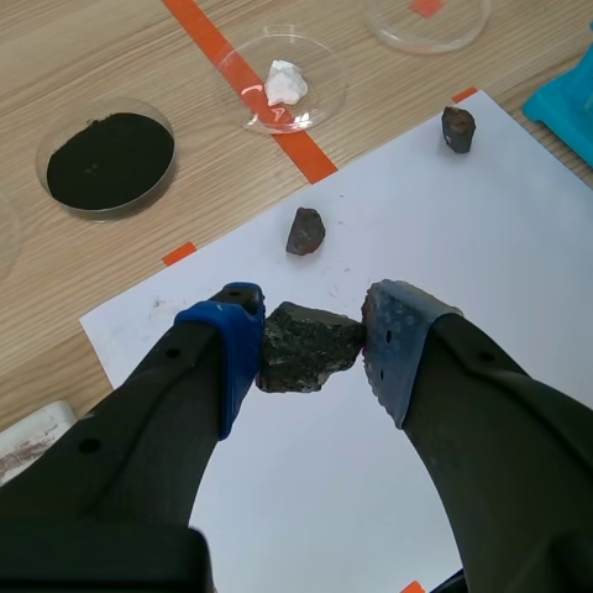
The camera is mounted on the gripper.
Seen from the camera, of the white paper sheet at x=318, y=500 and the dark mineral chunk at x=309, y=342 the further one is the white paper sheet.
From the image, the width of the dark mineral chunk at x=309, y=342 is estimated at 1.0 in.
